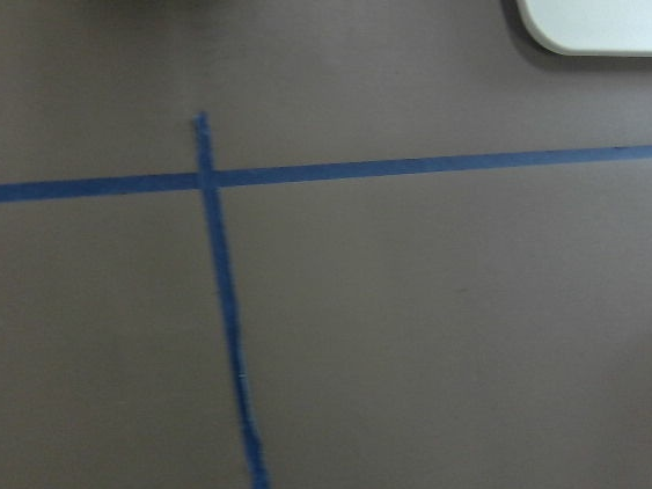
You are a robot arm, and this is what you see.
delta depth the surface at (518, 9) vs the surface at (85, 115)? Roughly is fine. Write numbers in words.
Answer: eleven centimetres
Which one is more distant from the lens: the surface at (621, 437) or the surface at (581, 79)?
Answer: the surface at (581, 79)
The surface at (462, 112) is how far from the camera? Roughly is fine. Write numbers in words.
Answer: thirty-seven centimetres
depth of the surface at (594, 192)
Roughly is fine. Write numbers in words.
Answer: thirty-nine centimetres
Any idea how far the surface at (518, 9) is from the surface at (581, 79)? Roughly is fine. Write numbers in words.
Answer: seven centimetres
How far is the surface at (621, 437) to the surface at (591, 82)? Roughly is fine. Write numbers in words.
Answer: twenty-five centimetres
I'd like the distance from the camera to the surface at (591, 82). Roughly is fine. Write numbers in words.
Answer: forty-one centimetres
